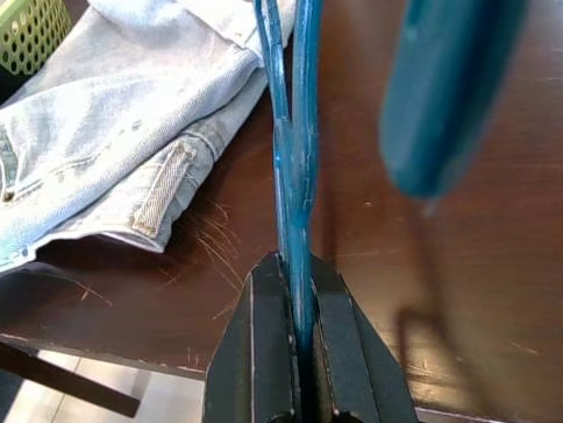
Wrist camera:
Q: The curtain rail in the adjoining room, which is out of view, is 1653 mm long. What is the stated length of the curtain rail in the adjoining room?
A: The curtain rail is stated to be 1653 mm long.
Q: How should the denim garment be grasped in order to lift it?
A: Pinch a thick fold firmly
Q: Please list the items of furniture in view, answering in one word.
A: Table
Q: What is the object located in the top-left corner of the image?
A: A green perforated basket
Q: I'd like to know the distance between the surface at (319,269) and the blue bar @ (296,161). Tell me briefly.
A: Roughly 22 mm.
